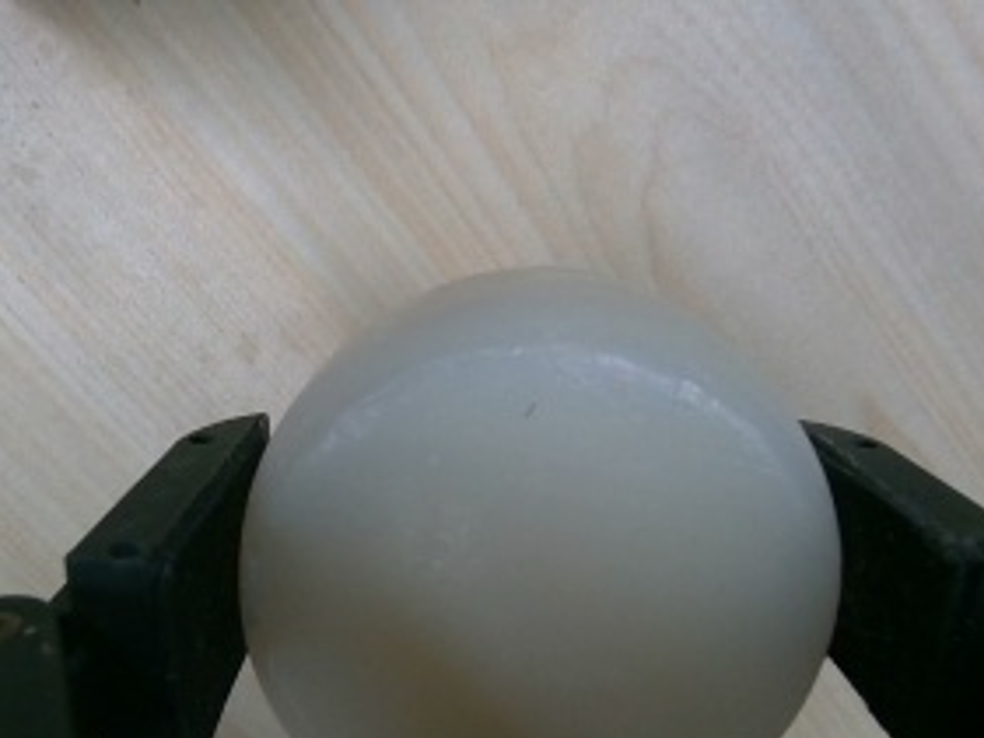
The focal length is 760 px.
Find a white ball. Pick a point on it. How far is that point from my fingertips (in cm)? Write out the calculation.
Where the fingertips would meet: at (517, 463), depth ~ 11.2 cm
White ball: at (544, 543), depth ~ 7.3 cm
Forward = object depth - fingertip depth = 7.3 - 11.2 = -3.9 cm
Right of the fingertips ~ 0.0 cm
Down from the fingertips ~ 0.5 cm
Distance = sqrt(forward**2 + right**2 + down**2) = sqrt((-3.9)**2 + 0.0**2 + 0.5**2) = 3.9 cm
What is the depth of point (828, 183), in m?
0.143
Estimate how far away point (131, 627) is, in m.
0.066
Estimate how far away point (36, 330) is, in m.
0.148
